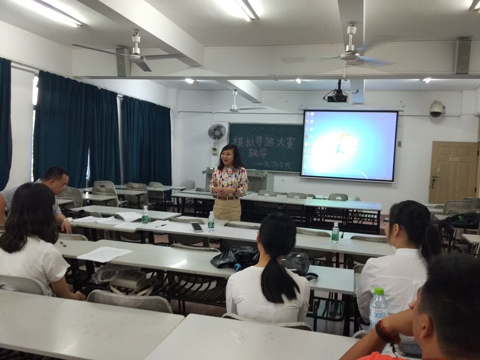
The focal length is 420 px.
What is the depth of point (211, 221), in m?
3.96
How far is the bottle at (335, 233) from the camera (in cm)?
346.0
